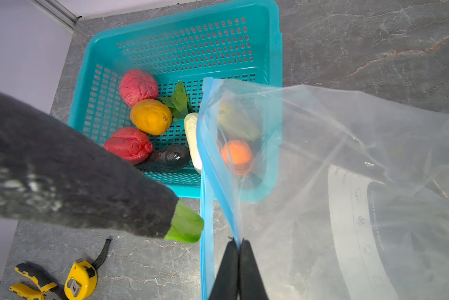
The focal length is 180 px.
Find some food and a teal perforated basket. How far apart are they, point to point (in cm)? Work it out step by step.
Food: at (129, 144), depth ≈ 32.2 cm
Teal perforated basket: at (221, 41), depth ≈ 31.0 cm
Offset in the image plane ≈ 23.3 cm
Depth offset = 32.2 − 31.0 = 1.2 cm
Straight-line distance = √(offset in the image plane² + depth offset²) = √(23.3² + 1.2²) = 23.3 cm
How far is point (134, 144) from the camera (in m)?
0.323
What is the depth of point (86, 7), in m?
0.530
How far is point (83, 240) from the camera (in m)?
0.387
